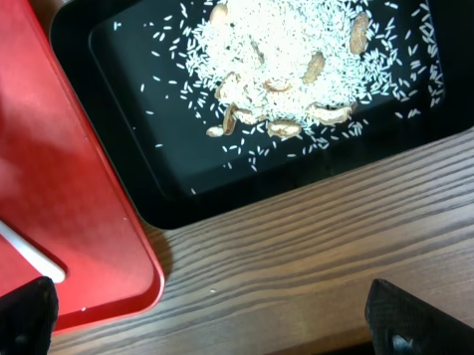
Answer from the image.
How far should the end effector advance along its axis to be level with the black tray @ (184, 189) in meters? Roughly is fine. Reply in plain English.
The forward distance from the fingertips along the gripper's axis to the black tray is 0.20m.
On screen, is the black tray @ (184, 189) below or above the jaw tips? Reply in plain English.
In the 2D image, the black tray @ (184, 189) is above the jaw tips.
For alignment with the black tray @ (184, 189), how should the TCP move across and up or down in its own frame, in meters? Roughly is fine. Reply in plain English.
The alignment correction needed for the black tray @ (184, 189) in the tool frame is 0.03m left and 0.07m down.
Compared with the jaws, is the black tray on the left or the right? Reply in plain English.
In this image, the black tray sits on the gripper's left.
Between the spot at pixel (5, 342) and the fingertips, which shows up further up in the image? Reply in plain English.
The fingertips are further up in the image.
